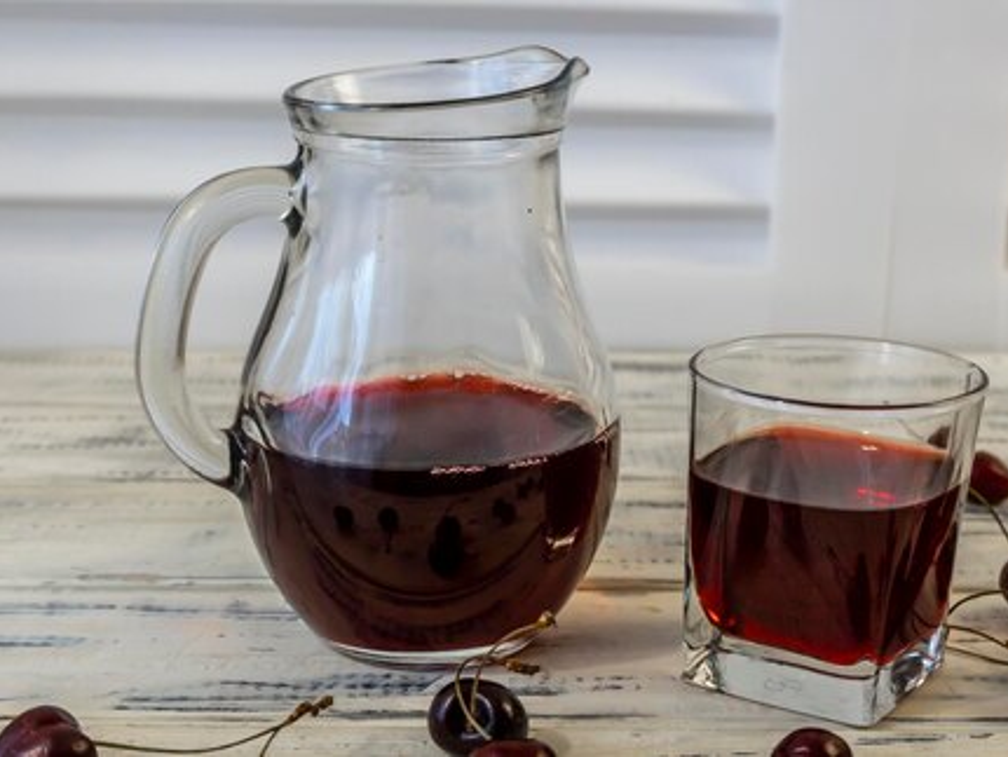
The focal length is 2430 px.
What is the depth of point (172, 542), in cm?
78.2
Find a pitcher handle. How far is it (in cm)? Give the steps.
Pixel: (176, 303)
Edges: (169, 448), (223, 174)
Apparent span = √((223 - 169)² + (448 - 174)²) = 279 px
True span ≈ 7.8 cm
Depth = focal length × true span / apparent span = 2430 × 7.8 / 279 = 67.9 cm
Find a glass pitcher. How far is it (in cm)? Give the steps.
Pixel: (406, 362)
Edges: (397, 66), (416, 662)
Apparent span = √((416 - 397)² + (662 - 66)²) = 596 px
True span ≈ 16.4 cm
Depth = focal length × true span / apparent span = 2430 × 16.4 / 596 = 66.9 cm
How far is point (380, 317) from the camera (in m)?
0.670
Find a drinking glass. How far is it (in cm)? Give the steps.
Pixel: (826, 519)
Edges: (798, 711), (849, 341)
Apparent span = √((849 - 798)² + (711 - 341)²) = 373 px
True span ≈ 10.0 cm
Depth = focal length × true span / apparent span = 2430 × 10.0 / 373 = 65.1 cm
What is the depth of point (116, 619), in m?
0.717
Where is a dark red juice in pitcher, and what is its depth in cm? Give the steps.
Pixel: (430, 509)
Edges: (247, 519), (608, 495)
Apparent span = √((608 - 247)² + (519 - 495)²) = 362 px
True span ≈ 9.8 cm
Depth = focal length × true span / apparent span = 2430 × 9.8 / 362 = 65.8 cm
